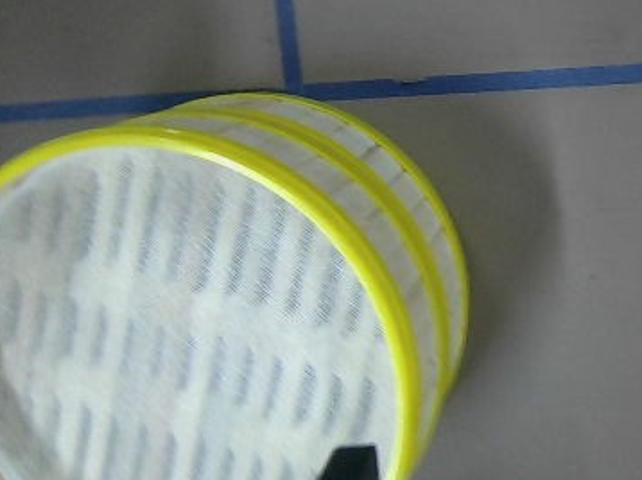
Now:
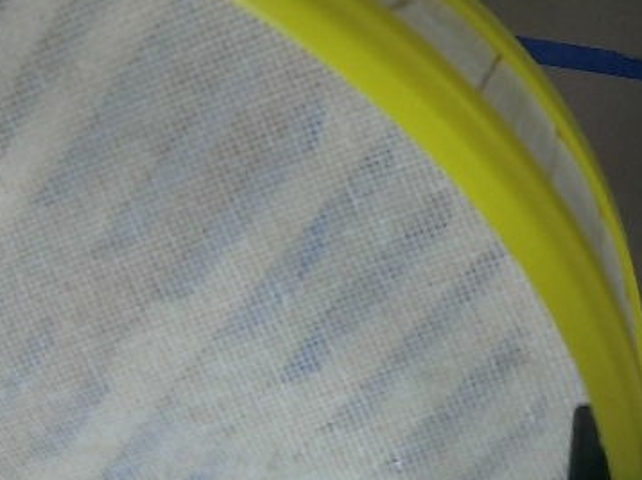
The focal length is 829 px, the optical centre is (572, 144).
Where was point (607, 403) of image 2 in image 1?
moved
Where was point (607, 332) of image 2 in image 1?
moved
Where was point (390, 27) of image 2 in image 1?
moved
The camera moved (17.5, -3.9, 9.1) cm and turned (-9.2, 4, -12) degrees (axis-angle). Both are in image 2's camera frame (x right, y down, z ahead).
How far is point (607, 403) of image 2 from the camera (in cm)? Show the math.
Match in image 1: it moved, so can't triangulate
Estimated depth ≈ 12.1 cm
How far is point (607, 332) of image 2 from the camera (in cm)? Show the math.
Match in image 1: it moved, so can't triangulate
Estimated depth ≈ 11.9 cm
